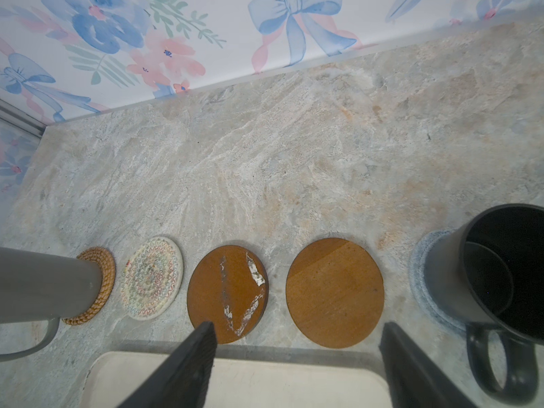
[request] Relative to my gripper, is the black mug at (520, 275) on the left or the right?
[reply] right
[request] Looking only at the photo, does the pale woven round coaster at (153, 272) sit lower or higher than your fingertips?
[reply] higher
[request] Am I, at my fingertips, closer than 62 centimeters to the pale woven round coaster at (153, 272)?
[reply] yes
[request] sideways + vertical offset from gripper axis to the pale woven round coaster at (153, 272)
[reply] left by 20 centimeters, down by 14 centimeters
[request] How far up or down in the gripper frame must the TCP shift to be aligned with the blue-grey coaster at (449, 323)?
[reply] down by 11 centimeters
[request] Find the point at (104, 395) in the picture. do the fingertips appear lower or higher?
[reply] higher
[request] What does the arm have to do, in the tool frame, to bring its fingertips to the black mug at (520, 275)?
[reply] right by 21 centimeters, down by 6 centimeters, forward by 10 centimeters
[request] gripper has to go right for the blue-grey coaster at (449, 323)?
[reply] yes
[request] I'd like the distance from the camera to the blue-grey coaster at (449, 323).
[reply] about 22 centimeters
